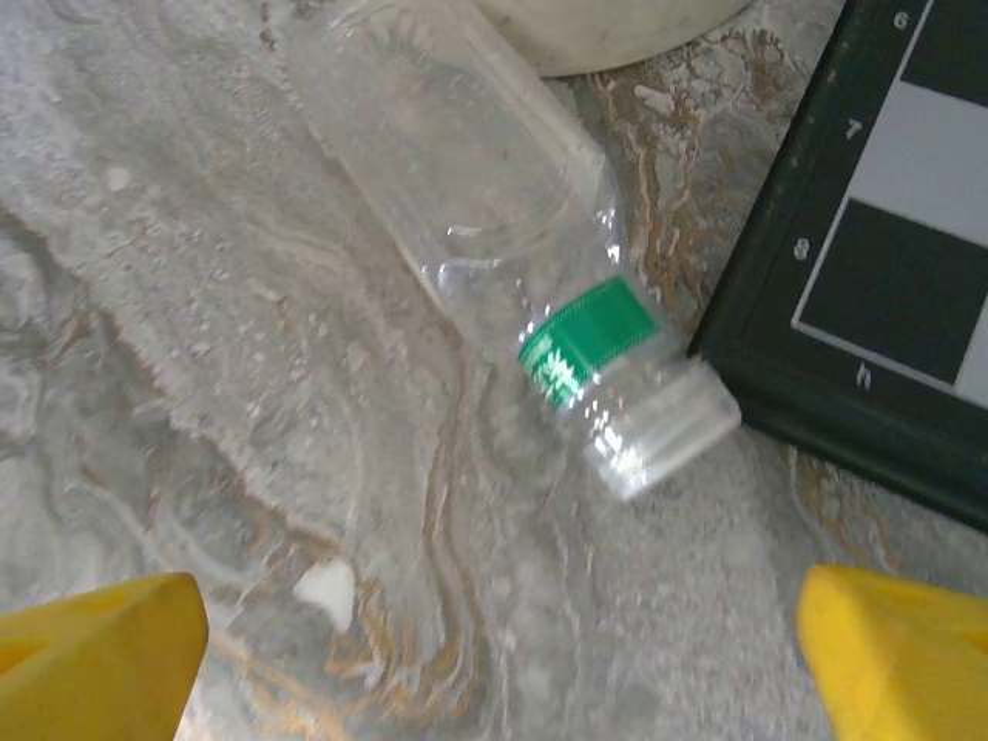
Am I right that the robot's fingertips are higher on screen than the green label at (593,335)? no
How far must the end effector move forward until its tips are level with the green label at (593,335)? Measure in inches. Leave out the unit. 2.7
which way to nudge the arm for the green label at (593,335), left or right right
